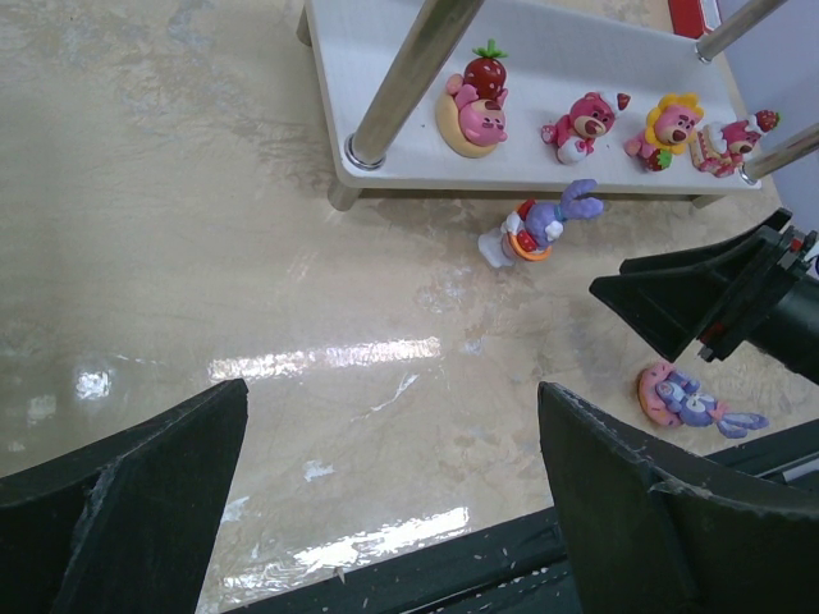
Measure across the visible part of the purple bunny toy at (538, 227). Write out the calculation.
Physical span ≈ 11.4 cm
Edges: (491, 264), (596, 183)
Apparent span = √((596 - 491)² + (264 - 183)²) = 133 px
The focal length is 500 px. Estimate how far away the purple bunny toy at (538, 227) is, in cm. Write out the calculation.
Distance = focal length × physical span / apparent span = 500 × 11.4 / 133 = 42.9 cm
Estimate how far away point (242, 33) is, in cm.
41.3
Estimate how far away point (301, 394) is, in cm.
35.2
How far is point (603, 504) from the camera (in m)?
0.096
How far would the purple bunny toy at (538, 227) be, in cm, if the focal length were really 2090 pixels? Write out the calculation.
Distance = focal length × physical span / apparent span = 2090 × 11.4 / 133 = 179.1 cm
